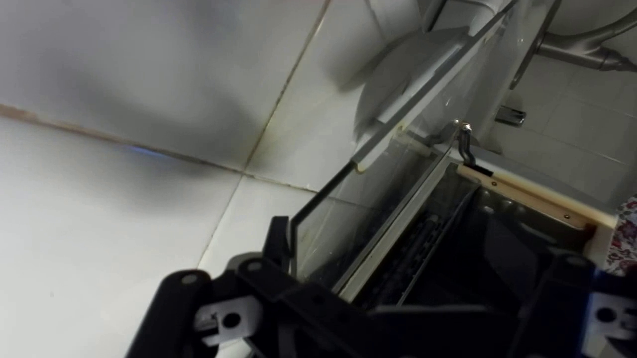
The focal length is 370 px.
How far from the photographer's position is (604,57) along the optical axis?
2.797ft

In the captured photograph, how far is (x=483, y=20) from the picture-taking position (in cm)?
41.0

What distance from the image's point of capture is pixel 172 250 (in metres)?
0.147

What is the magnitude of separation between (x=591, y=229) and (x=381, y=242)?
20.7 cm

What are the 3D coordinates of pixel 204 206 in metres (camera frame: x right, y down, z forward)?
(-0.048, 0.010, 0.151)

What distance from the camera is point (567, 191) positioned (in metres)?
0.367

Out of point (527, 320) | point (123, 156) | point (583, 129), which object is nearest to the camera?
point (527, 320)

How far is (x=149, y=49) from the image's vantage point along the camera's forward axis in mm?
102

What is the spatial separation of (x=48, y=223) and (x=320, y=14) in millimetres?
125

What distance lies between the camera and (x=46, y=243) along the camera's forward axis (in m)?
0.103

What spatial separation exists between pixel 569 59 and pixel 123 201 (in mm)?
1078

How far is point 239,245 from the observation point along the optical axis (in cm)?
18.7

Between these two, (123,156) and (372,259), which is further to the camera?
(372,259)

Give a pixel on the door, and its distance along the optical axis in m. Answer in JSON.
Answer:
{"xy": [371, 209], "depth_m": 0.348}

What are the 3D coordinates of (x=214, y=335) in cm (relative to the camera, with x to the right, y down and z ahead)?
(-3.3, 4.7, 11.3)

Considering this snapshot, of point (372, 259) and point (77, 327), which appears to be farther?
point (372, 259)

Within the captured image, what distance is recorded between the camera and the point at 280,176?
0.621 ft

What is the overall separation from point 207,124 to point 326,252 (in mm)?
192
